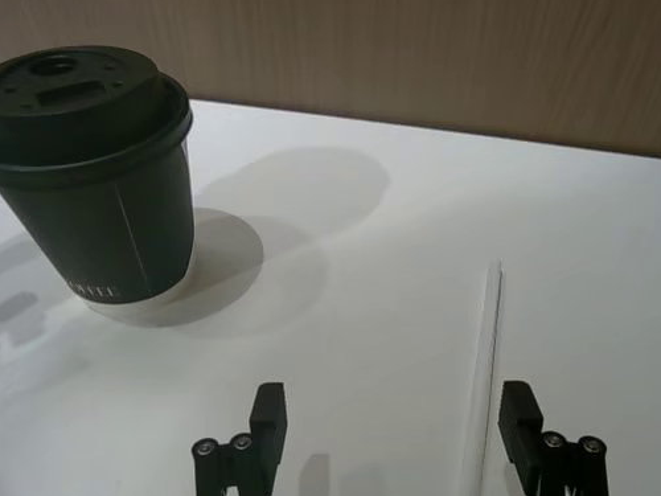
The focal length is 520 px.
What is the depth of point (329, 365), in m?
0.247
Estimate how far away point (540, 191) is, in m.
0.357
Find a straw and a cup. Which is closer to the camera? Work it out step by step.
Straw: at (483, 369), depth ≈ 24.7 cm
Cup: at (82, 184), depth ≈ 19.3 cm
Compare the depths: 19.3 < 24.7
Closer to the camera: cup
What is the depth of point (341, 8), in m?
0.362
